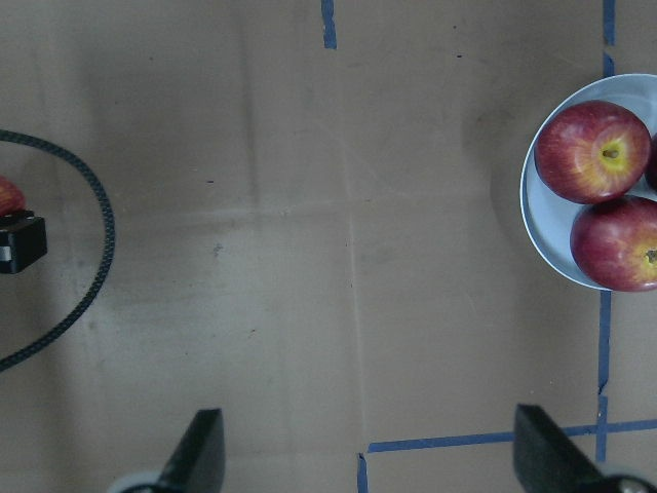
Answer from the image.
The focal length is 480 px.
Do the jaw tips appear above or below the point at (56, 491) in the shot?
above
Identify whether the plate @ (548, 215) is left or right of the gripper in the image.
right
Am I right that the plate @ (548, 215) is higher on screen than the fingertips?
yes
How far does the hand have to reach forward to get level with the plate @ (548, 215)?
about 26.8 cm
